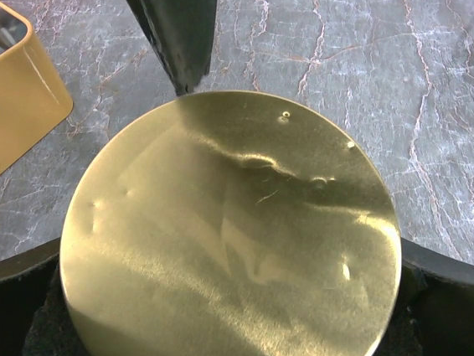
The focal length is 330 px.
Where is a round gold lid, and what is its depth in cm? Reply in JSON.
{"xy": [227, 229], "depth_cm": 7.7}
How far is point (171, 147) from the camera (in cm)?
8.7
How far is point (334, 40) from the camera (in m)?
0.219
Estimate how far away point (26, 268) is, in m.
0.079
